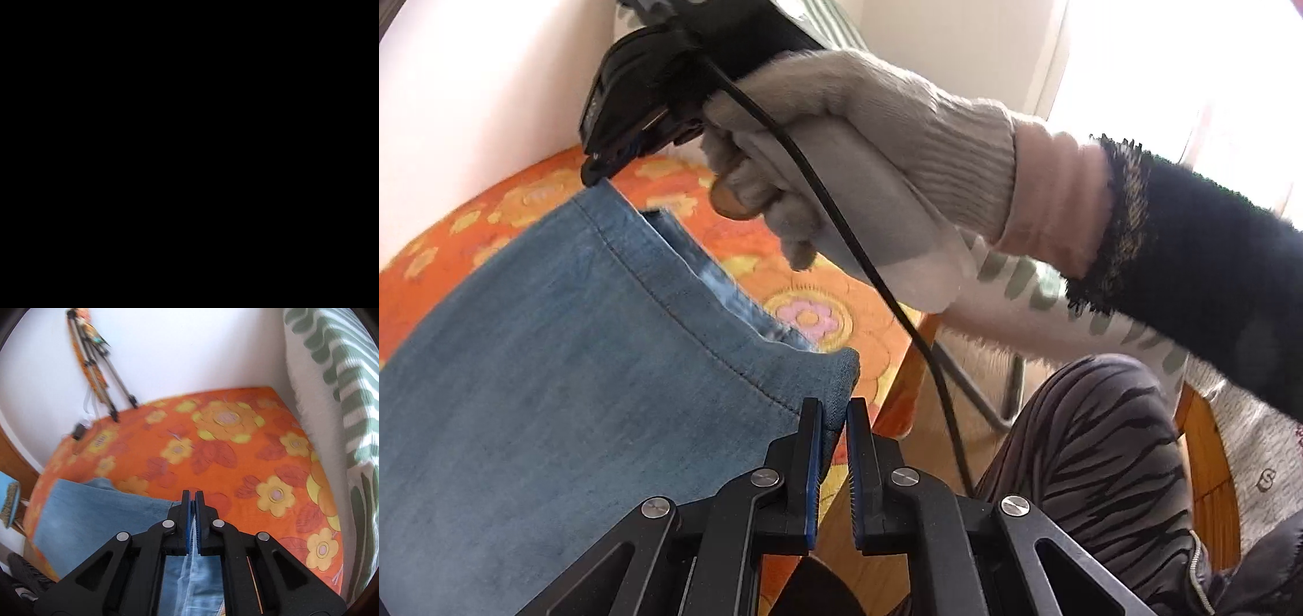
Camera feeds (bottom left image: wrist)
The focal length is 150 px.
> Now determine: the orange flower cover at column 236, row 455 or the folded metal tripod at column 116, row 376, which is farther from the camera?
the folded metal tripod
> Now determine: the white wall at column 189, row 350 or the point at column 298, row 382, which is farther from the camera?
the white wall at column 189, row 350
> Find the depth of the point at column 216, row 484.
0.235 m
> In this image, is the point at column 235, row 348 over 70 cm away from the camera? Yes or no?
no
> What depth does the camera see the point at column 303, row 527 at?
0.149 m
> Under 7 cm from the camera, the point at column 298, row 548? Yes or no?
no
